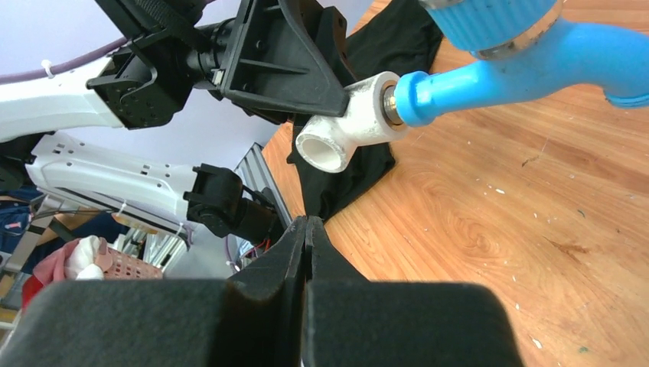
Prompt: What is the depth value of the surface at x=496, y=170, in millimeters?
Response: The depth is 306 mm.

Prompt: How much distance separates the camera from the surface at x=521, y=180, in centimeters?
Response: It's roughly 28.5 cm from the lens.

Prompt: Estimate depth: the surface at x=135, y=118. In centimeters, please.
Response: Somewhere near 32.2 cm.

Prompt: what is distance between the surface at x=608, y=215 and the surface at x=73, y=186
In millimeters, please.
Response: Approximately 562 mm.

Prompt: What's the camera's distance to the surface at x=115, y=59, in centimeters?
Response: That's 31.4 cm.

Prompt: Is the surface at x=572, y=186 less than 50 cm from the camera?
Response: Yes.

